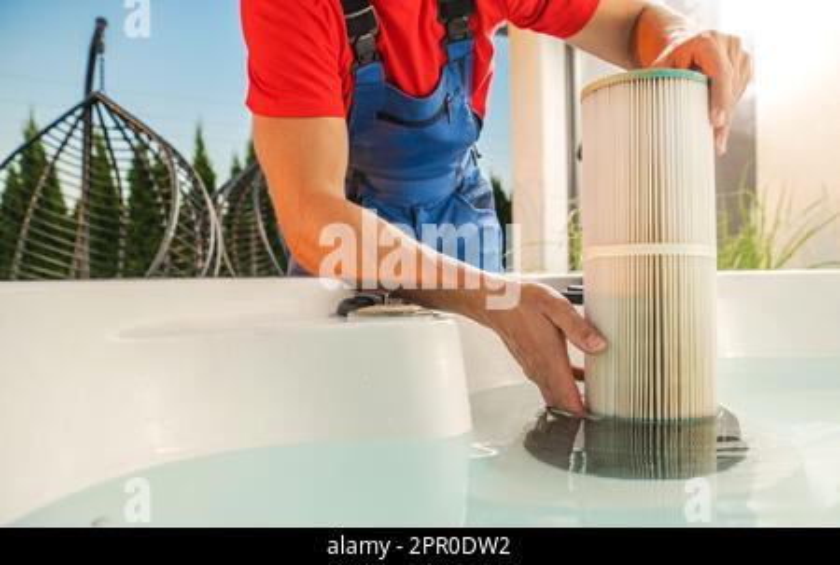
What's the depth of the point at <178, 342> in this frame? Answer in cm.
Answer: Around 108.8 centimetres.
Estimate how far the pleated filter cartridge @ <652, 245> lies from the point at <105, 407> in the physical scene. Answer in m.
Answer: Around 0.529 metres.
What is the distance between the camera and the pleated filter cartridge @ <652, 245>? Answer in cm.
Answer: Around 106.0 centimetres.
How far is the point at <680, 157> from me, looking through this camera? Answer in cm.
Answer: Around 106.4 centimetres.
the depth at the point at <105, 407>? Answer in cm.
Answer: Around 103.2 centimetres.
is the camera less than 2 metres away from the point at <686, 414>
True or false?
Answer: True.
